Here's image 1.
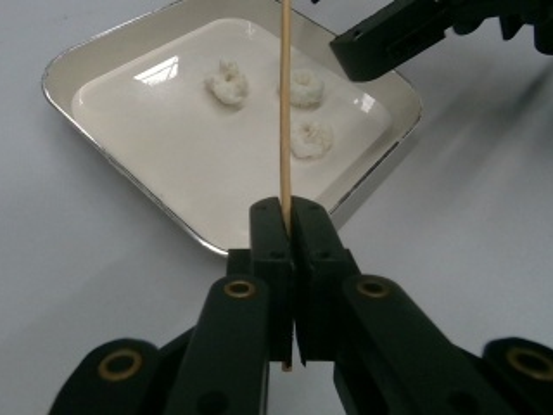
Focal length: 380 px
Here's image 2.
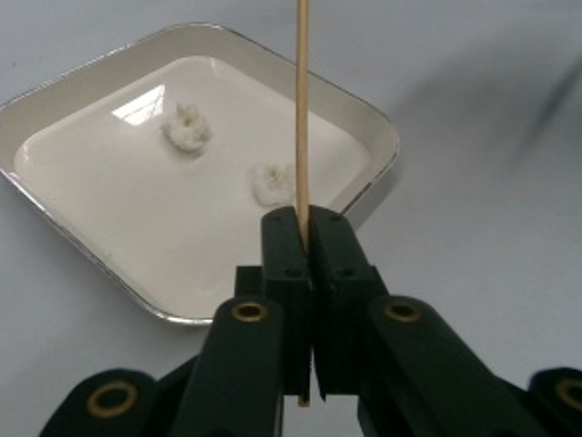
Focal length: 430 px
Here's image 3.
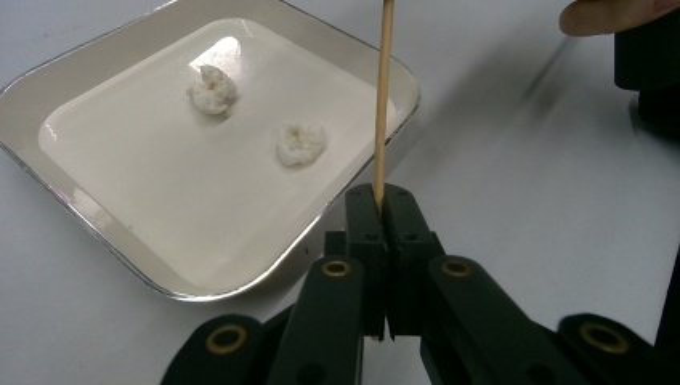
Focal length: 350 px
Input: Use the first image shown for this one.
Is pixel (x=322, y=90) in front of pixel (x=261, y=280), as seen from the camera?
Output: no
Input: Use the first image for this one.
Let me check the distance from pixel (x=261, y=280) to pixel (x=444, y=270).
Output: about 12.5 cm
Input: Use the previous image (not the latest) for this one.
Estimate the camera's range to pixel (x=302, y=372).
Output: about 7.7 cm
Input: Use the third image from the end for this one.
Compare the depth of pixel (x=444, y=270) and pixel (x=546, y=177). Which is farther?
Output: pixel (x=546, y=177)
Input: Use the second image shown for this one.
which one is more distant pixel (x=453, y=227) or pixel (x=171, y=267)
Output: pixel (x=453, y=227)
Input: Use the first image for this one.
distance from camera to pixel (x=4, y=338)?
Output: about 12.1 cm
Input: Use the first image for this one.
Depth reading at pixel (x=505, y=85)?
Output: about 25.6 cm
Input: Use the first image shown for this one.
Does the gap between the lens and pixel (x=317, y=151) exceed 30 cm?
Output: no
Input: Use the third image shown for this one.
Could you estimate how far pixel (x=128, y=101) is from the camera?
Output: about 17.4 cm
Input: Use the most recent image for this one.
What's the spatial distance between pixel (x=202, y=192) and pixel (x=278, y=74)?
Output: about 8.1 cm
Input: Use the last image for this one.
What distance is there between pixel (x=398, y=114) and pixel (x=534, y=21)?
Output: about 14.5 cm
